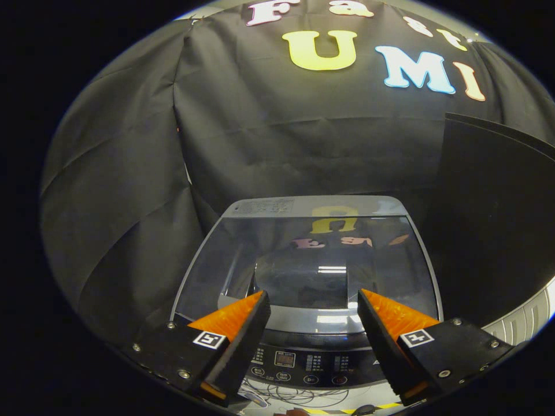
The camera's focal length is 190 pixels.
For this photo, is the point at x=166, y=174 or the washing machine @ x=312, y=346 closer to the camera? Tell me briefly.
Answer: It looks like the washing machine @ x=312, y=346 is nearer.
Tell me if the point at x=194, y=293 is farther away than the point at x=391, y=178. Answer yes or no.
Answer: no
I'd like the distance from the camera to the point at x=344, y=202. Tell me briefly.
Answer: 35.7 centimetres or so.
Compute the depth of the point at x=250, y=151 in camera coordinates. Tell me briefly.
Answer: 72.0 centimetres, roughly.
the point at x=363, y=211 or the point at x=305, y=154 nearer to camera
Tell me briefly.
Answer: It looks like the point at x=363, y=211 is nearer.
